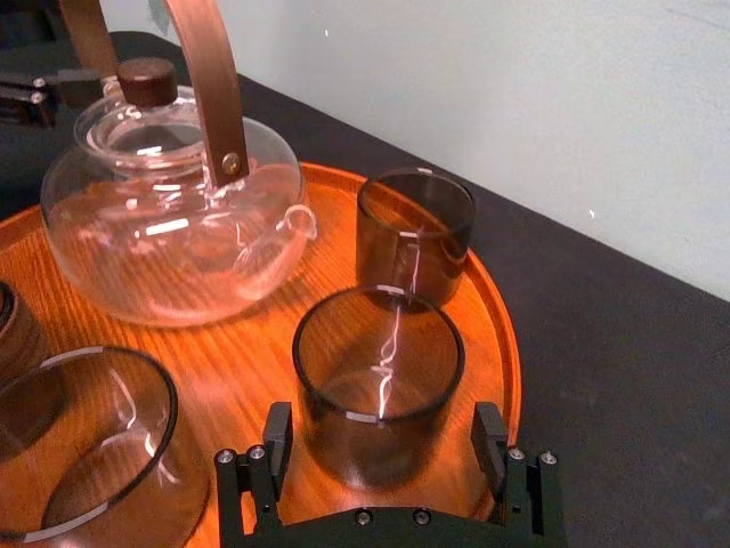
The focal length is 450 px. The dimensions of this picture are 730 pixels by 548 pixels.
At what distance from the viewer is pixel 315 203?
0.348 m

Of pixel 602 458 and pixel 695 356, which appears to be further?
pixel 695 356

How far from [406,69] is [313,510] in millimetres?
356

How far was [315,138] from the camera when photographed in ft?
1.449

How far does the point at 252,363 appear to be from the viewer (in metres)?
0.236

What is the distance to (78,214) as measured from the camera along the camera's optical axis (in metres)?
0.212

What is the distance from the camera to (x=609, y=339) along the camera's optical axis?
10.36 inches

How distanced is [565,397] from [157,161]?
0.231m

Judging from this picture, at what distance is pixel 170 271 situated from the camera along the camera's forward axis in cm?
21.5

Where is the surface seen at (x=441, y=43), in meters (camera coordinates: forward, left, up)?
(0.359, -0.060, 0.191)

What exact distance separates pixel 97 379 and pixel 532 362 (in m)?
0.211

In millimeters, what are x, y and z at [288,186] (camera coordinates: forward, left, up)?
(243, 43, 51)

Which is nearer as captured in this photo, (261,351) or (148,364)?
(148,364)

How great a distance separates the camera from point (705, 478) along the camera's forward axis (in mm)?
203

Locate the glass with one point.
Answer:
(379,383)

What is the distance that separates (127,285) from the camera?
218 mm

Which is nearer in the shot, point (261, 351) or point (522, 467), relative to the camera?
point (522, 467)

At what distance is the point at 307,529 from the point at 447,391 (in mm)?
72
